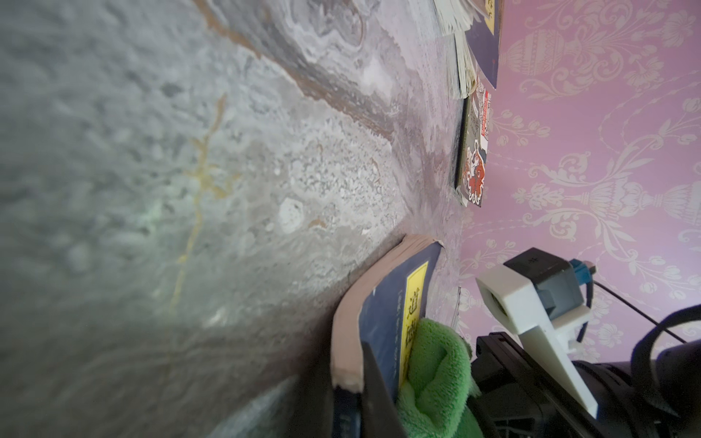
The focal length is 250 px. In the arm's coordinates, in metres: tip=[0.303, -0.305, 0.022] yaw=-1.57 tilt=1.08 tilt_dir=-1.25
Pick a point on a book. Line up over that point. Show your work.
Book: at (371, 312)
Spot straight below the gripper: (329, 346)
Error right in the image ≈ 0.020 m
Error up in the image ≈ 0.006 m
Image right, in the arm's axes = (cos(yaw), sin(yaw)) = (cos(-1.57), sin(-1.57)) = (0.001, -1.000)
Image up, in the arm's axes = (-sin(yaw), cos(yaw)) = (1.000, 0.001)
Move = error right * image right + error up * image up = 0.020 * (0.001, -1.000) + 0.006 * (1.000, 0.001) = (0.006, -0.020) m
Target = tip + move = (0.303, -0.305) + (0.006, -0.020) = (0.309, -0.325) m
Length of the move = sqrt(0.006^2 + (-0.020)^2) = 0.021 m
Lined up before the move (within 0.02 m)? 0.021 >= 0.02, so no
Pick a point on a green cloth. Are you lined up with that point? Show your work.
Green cloth: at (434, 412)
Spot straight below the gripper: (329, 346)
Error right in the image ≈ 0.054 m
Error up in the image ≈ -0.063 m
Image right, in the arm's axes = (cos(yaw), sin(yaw)) = (cos(-1.57), sin(-1.57)) = (0.001, -1.000)
Image up, in the arm's axes = (-sin(yaw), cos(yaw)) = (1.000, 0.001)
Move = error right * image right + error up * image up = 0.054 * (0.001, -1.000) + (-0.063) * (1.000, 0.001) = (-0.063, -0.054) m
Target = tip + move = (0.303, -0.305) + (-0.063, -0.054) = (0.240, -0.359) m
Length of the move = sqrt((-0.063)^2 + (-0.054)^2) = 0.083 m
Lined up (within 0.02 m)? 0.083 >= 0.02, so no
